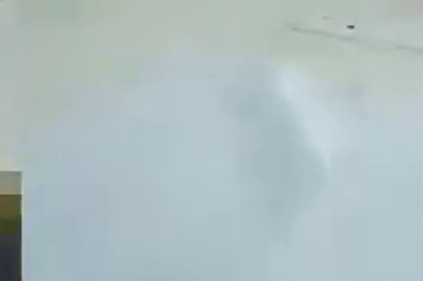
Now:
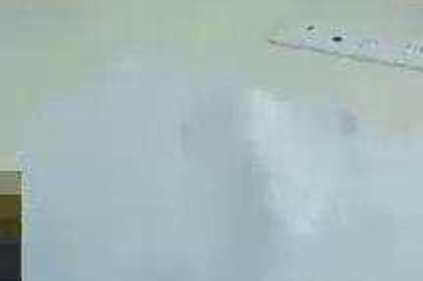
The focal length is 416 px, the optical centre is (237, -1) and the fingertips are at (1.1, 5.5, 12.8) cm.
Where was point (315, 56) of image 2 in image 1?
[329, 46]
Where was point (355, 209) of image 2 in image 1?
[362, 183]
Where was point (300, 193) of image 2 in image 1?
[310, 171]
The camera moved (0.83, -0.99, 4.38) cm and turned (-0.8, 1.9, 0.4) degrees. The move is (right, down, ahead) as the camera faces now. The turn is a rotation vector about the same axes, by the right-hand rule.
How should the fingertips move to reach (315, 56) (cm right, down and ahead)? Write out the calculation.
Match in image 1: (329, 46)
Lens distortion: small
Without the rotation = (329, 46) rotated by (0.8, -1.9, -0.4) degrees = (315, 39)
Disparity in y = 39 - 56 = -17 px
Pixels from centre = 39 - (-1) = 40 px
Depth = (focal length · move down - pixels from centre · move ahead) / disparity = (416 · (-0.99) - 40 · 4.38) / (-17) = (-411.84 - 175.2) / (-17) = -587.04 / (-17) = 34.5 cm
Right of the camera ≈ 6.6 cm
Down from the camera ≈ 4.8 cm
From the fingertips = (right, down, depth) - fingertips = (6.6, 4.8, 34.5) - (1.1, 5.5, 12.8) = (5.5, -0.7, 21.7) cm
Would the fingertips close on that exact spot? no
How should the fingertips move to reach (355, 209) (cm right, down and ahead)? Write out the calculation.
Match in image 1: (362, 183)
Lens distortion: too large to triangulate
Depth by eye ≈ 18.2 cm
Right of the camera ≈ 5.9 cm
Down from the camera ≈ 10.5 cm
From the fingertips = (right, down, depth) - fingertips = (5.9, 10.5, 18.2) - (1.1, 5.5, 12.8) = (4.8, 5.0, 5.4) cm
Would the fingertips close on that exact spot? no
